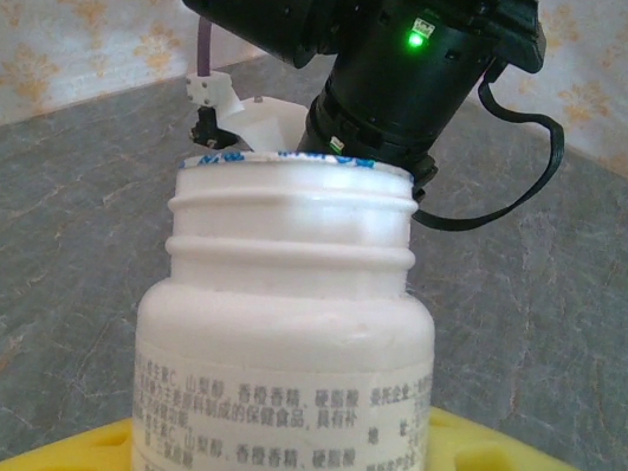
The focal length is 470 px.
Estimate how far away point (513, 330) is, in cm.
33.3
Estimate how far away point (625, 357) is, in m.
0.327
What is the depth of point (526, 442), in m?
0.272
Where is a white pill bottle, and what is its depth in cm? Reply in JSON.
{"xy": [282, 392], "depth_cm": 5.5}
